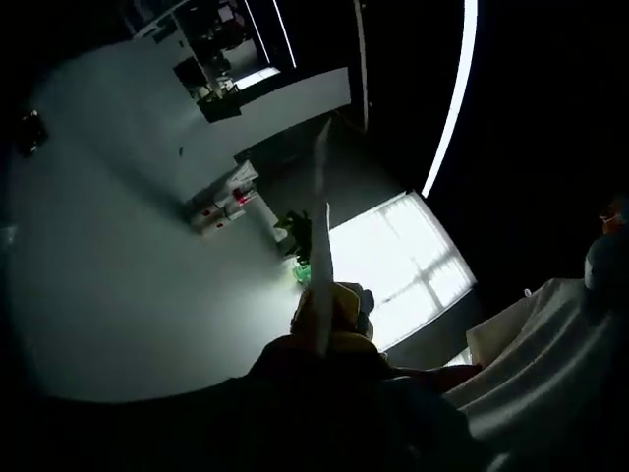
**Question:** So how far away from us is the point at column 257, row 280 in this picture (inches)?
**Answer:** 26.0 inches

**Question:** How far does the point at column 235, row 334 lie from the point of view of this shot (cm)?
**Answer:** 36.2 centimeters

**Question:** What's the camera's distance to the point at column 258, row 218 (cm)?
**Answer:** 115.7 centimeters

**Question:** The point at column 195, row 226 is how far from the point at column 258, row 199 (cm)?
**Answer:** 108.4 centimeters

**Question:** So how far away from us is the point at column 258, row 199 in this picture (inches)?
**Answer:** 57.3 inches

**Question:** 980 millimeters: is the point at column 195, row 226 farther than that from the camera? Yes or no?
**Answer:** No

